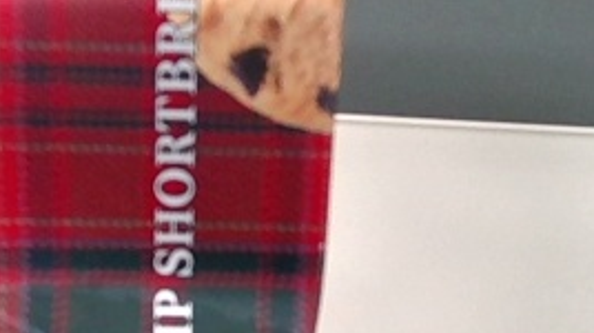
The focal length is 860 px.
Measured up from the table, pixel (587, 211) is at 0.0 inches.
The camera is 18.4 inches above the table.
